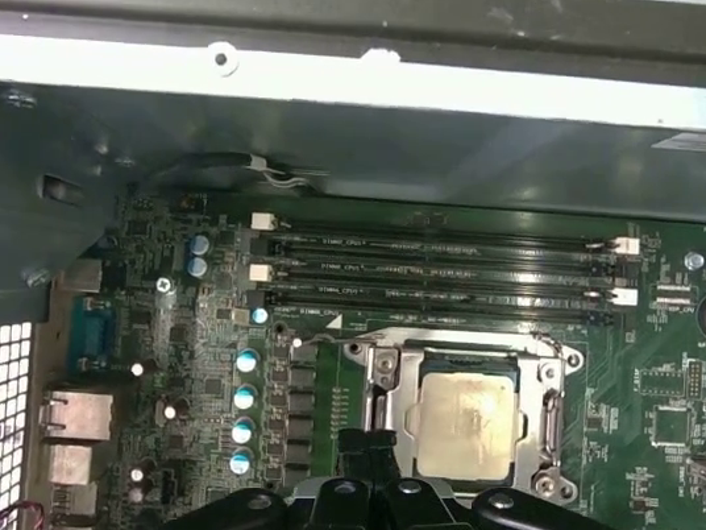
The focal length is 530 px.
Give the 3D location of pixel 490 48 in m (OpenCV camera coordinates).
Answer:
(0.020, -0.031, 0.076)

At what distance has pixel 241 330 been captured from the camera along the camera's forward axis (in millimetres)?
220

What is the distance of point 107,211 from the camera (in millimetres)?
169

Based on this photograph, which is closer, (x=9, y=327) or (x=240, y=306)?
(x=9, y=327)

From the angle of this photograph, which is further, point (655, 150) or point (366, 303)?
point (366, 303)

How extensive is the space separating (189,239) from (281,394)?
7.6cm

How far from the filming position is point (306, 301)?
22.1cm

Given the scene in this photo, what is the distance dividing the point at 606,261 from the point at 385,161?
112mm

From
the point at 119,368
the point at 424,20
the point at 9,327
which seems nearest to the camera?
the point at 424,20

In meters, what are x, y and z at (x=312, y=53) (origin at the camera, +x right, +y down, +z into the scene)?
(-0.006, -0.030, 0.074)

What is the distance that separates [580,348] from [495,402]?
0.05 meters

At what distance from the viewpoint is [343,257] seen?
0.22 m

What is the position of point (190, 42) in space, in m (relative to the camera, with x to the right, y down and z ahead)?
(-0.023, -0.032, 0.073)

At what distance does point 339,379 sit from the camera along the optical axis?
0.22 meters

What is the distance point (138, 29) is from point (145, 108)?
54 millimetres

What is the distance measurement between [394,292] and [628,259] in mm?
96

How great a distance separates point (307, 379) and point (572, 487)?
0.12 m

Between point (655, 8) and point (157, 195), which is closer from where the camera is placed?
point (655, 8)

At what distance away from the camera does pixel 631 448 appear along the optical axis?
0.756 ft

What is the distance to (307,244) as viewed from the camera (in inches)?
8.68

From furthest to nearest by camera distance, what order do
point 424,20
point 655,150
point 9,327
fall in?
point 9,327
point 655,150
point 424,20

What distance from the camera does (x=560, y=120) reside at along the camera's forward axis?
7.8cm

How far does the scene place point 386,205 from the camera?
21.7cm
